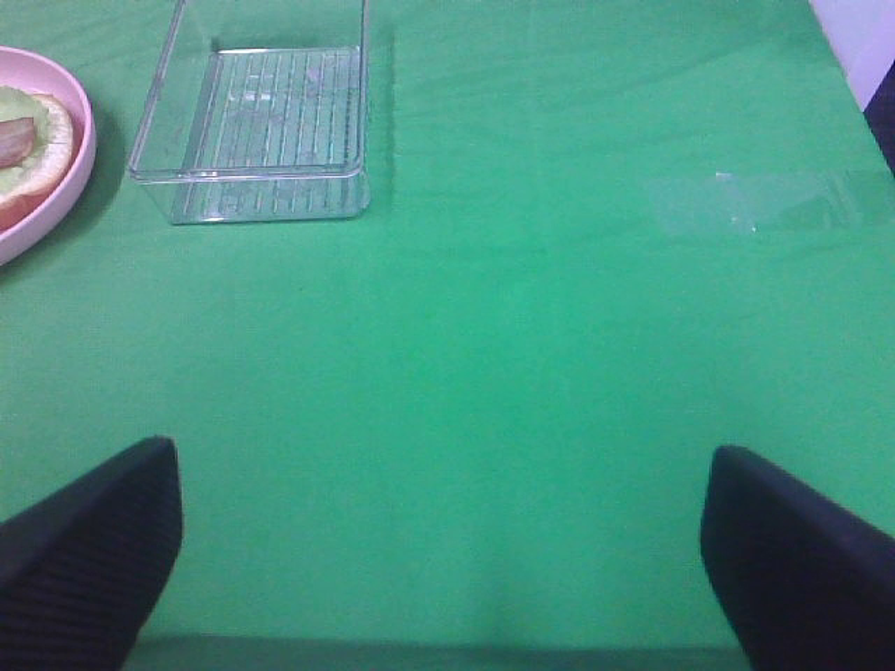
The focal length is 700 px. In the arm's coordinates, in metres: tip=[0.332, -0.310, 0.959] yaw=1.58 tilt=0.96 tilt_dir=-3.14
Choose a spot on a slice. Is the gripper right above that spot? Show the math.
Slice: at (30, 181)
Where the gripper would land: (433, 670)
Error right in the image ~ -0.242 m
Error up in the image ~ 0.263 m
Image right, in the arm's axes = (cos(yaw), sin(yaw)) = (cos(1.58), sin(1.58)) = (-0.009, 1.000)
Image up, in the arm's axes = (-sin(yaw), cos(yaw)) = (-1.000, -0.009)
Move = error right * image right + error up * image up = -0.242 * (-0.009, 1.000) + 0.263 * (-1.000, -0.009) = (-0.261, -0.244) m
New position = tip + move = (0.332, -0.310) + (-0.261, -0.244) = (0.071, -0.554) m
Distance to move = sqrt((-0.261)**2 + (-0.244)**2) = 0.357 m
Lined up (within 0.02 m)? 0.357 >= 0.02, so no
